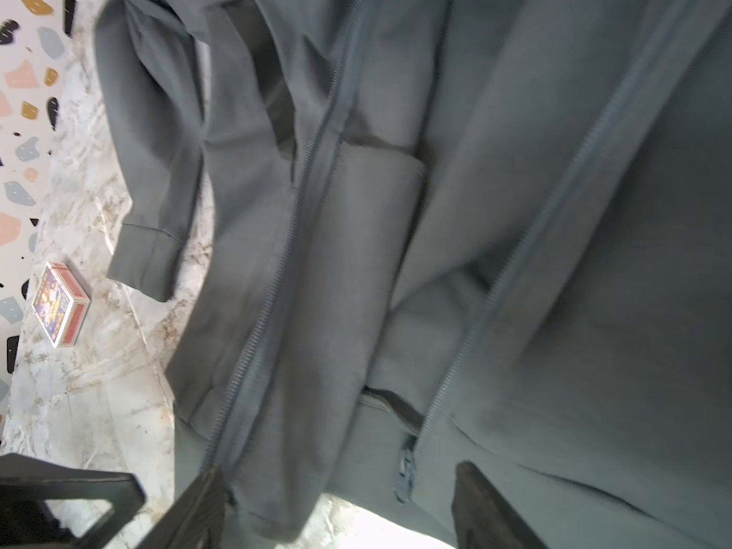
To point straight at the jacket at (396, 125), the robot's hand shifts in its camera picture up.
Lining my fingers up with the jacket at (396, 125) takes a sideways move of 3.3 centimetres right.
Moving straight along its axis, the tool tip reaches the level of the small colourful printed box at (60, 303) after 27.7 centimetres.
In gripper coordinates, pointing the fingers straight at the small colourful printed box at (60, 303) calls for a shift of 30.5 centimetres left and 10.6 centimetres down.
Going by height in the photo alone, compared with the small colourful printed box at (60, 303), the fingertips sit lower.
